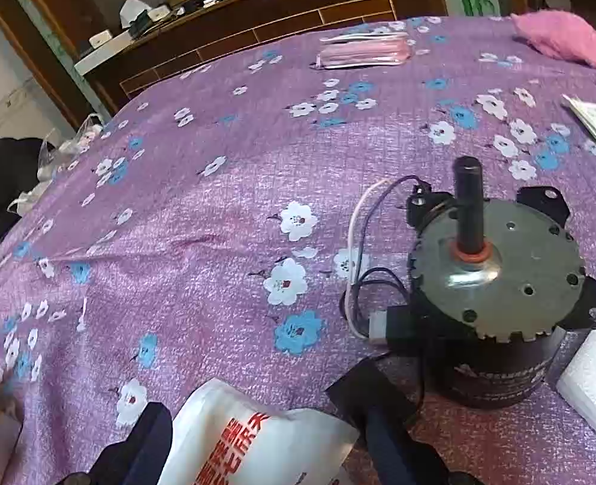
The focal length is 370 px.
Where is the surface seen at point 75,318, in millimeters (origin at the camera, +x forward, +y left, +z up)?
(223, 156, -48)

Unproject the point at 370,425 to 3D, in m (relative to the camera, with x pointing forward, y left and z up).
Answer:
(0.103, -0.024, -0.055)

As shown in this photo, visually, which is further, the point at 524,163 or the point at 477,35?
the point at 477,35

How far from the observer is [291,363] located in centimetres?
15.4

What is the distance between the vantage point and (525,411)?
0.355ft

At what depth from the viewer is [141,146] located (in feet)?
1.37

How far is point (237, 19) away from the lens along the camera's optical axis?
936 mm

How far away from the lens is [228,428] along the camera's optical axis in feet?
0.42

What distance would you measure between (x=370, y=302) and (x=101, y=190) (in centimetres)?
33.9

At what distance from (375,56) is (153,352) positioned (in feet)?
1.15

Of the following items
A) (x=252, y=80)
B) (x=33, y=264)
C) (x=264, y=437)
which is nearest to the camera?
(x=264, y=437)

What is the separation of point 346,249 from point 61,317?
20.8 centimetres

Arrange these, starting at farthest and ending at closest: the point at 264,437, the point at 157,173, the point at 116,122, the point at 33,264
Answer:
1. the point at 116,122
2. the point at 157,173
3. the point at 33,264
4. the point at 264,437

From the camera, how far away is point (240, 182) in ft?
0.76

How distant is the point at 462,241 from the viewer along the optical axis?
0.319 feet

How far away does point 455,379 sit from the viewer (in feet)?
0.36

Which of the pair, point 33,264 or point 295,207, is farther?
point 33,264

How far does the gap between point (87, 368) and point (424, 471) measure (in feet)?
0.65

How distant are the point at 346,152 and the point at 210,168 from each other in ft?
0.41

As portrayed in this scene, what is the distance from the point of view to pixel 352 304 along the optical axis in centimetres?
16.3

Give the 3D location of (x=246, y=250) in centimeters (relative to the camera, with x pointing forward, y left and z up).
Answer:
(21.0, 2.9, -0.4)

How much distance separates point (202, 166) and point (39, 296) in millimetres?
184
